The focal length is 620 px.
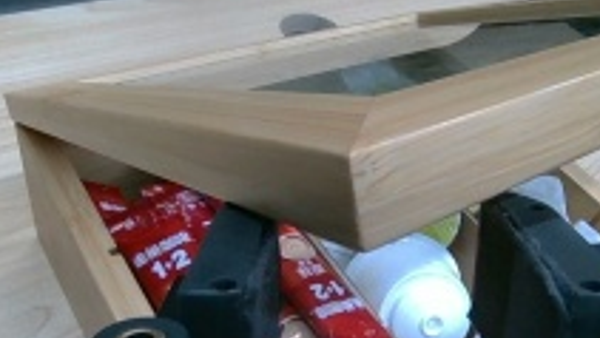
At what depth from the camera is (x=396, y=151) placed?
75mm

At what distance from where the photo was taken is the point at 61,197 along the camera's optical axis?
9.14 inches

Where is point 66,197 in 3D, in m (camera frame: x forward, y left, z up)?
(0.232, 0.086, -0.011)

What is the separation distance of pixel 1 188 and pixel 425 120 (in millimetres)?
294

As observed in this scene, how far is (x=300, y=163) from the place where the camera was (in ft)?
0.26

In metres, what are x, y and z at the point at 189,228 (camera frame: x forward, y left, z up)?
(0.228, 0.041, -0.022)

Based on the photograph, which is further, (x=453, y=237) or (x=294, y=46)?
(x=294, y=46)

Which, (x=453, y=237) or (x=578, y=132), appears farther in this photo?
(x=453, y=237)

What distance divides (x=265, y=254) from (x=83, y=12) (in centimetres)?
41.1

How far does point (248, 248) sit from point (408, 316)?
0.15 m

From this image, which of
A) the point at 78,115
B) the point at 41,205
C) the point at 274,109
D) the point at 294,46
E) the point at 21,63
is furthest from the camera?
the point at 21,63

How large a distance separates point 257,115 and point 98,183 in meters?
0.18

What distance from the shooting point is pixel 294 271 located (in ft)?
0.70

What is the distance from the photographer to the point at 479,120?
8.2cm

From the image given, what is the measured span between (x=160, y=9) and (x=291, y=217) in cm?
41.4

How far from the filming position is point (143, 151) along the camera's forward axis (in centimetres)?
13.8

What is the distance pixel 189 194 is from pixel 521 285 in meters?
0.19

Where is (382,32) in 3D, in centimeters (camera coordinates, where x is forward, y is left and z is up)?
(33.3, -4.4, 7.2)

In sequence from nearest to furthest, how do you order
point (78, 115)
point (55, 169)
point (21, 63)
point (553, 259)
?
point (553, 259), point (78, 115), point (55, 169), point (21, 63)

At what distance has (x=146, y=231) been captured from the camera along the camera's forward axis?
223mm

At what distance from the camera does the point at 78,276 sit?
23.8cm

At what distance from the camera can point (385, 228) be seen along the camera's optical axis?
0.08m

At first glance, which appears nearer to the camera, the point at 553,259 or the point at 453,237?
the point at 553,259
